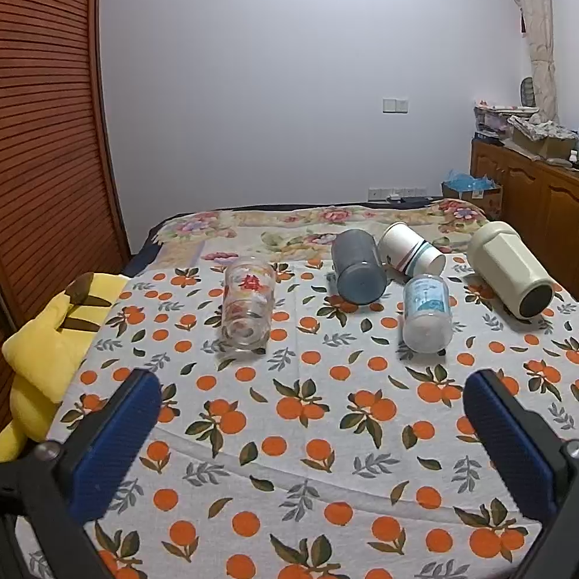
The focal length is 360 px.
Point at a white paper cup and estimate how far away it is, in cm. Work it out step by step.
Location: (400, 248)
Opposite edges: (399, 270), (423, 238)
Span in the image = sqrt((423 - 399)^2 + (270 - 238)^2) = 40 px
Actual span: about 5.9 cm
Depth = focal length * actual span / span in the image = 360 * 5.9 / 40 = 53.1 cm
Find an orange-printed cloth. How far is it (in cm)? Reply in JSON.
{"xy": [319, 473], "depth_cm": 25.5}
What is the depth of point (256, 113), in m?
2.074
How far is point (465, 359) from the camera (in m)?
0.369
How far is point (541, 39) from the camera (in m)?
1.608
